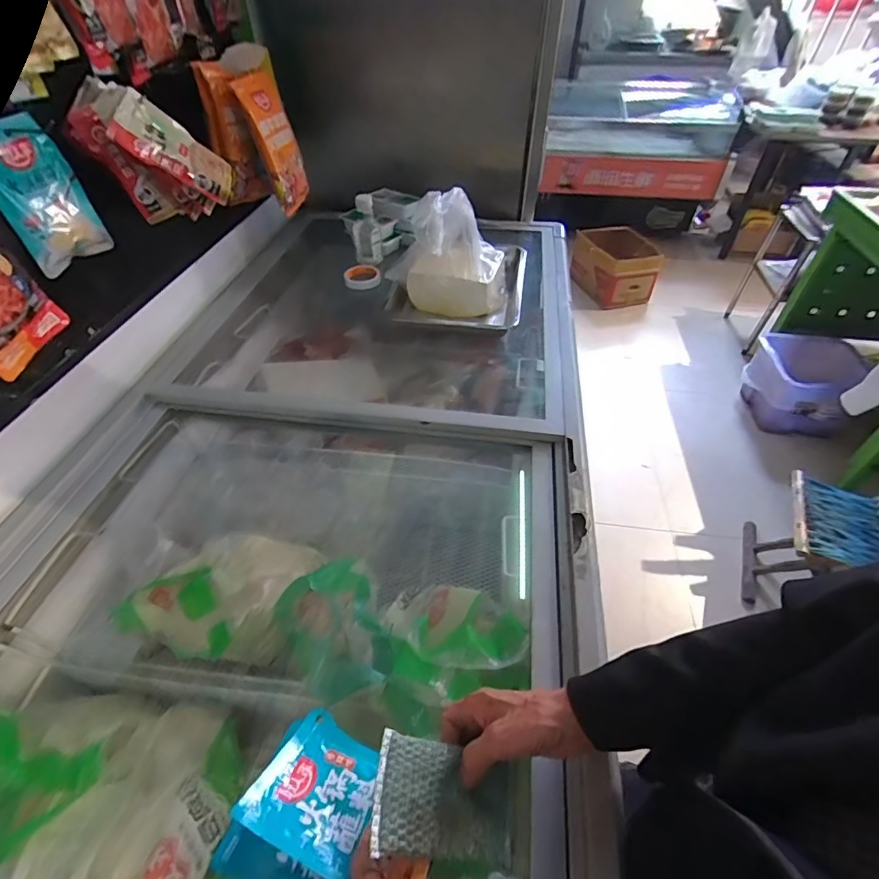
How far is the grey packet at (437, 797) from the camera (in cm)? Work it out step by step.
Edge pixels: (385, 729), (506, 870)
Real span ≈ 16.3 cm
Apparent span = sqrt((506 - 385)^2 + (870 - 729)^2) = 186 px
Focal length ≈ 460 px
Distance from the camera = focal length * real span / apparent span = 460 * 16.3 / 186 = 40.3 cm
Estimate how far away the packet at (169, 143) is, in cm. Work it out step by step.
Edge pixels: (114, 110), (228, 202)
Real span ≈ 24.2 cm
Apparent span = sqrt((228 - 114)^2 + (202 - 110)^2) = 146 px
Distance from the camera = focal length * real span / apparent span = 460 * 24.2 / 146 = 76.2 cm
